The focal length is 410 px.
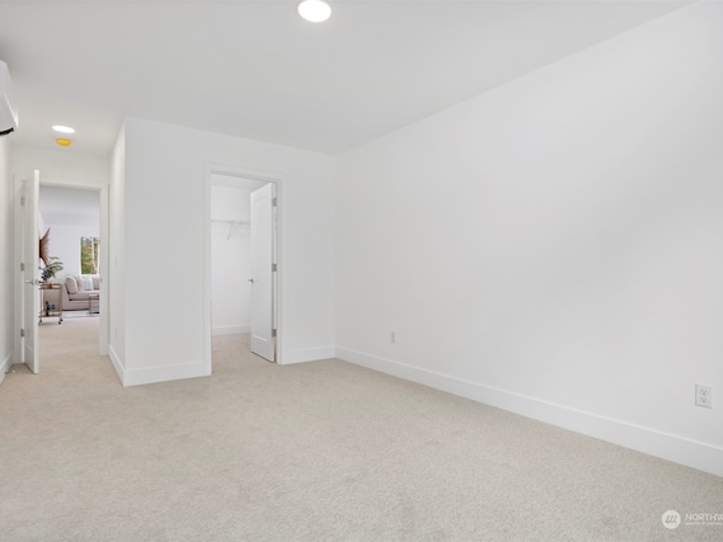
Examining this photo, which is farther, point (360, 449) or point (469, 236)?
point (469, 236)

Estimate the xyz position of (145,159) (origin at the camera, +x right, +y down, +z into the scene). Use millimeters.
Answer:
(-1998, -1033, 3728)

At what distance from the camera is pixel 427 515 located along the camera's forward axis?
1.73 meters

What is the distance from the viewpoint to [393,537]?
158 centimetres

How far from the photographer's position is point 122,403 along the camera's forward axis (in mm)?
3152

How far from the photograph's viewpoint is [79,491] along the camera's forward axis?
6.11 ft

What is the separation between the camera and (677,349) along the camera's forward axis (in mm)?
2286

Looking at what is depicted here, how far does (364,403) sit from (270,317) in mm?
1959

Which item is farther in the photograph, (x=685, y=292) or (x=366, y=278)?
(x=366, y=278)

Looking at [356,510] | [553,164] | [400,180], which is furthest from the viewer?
[400,180]

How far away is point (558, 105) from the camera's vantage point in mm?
2801

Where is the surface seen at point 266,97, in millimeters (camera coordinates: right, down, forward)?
(-775, -1412, 3302)

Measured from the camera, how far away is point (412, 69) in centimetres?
289

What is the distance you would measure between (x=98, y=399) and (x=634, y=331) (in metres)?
3.86

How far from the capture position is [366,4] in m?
2.19

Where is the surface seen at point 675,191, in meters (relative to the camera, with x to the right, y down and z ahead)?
(1.71, -0.44, 2.29)

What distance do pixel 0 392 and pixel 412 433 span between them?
3443 millimetres

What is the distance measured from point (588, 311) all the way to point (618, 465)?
2.89 ft

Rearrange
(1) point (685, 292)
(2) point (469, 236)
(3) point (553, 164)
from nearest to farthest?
(1) point (685, 292), (3) point (553, 164), (2) point (469, 236)

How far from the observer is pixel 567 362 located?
9.00 ft

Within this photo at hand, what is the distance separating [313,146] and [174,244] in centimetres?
185

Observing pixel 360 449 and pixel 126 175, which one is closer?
pixel 360 449

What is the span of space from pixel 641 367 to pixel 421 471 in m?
1.42
